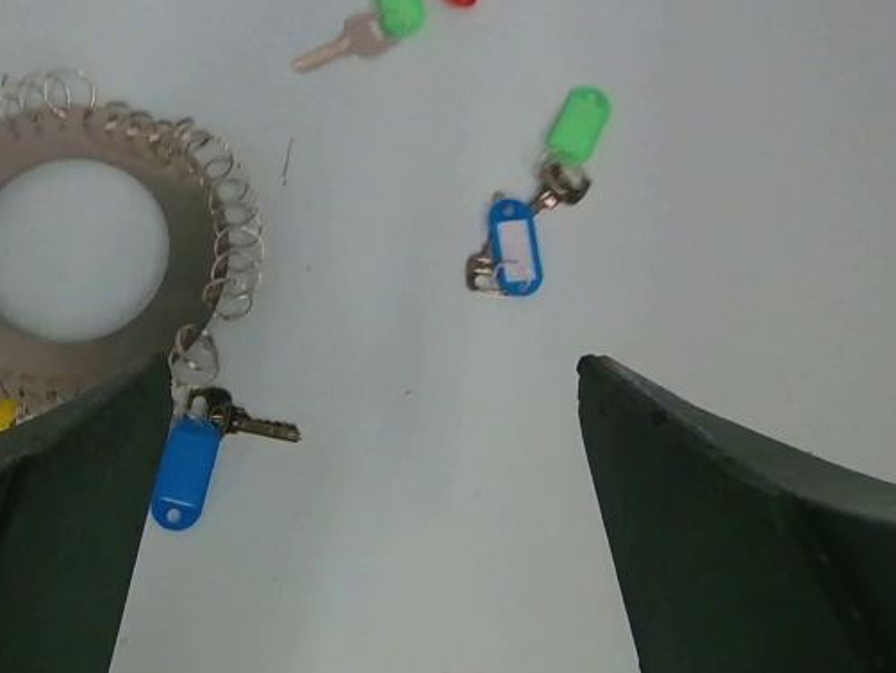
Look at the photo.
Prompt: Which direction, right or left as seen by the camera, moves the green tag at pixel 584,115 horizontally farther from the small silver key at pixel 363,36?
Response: Right

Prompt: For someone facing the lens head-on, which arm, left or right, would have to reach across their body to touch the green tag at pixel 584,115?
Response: Right

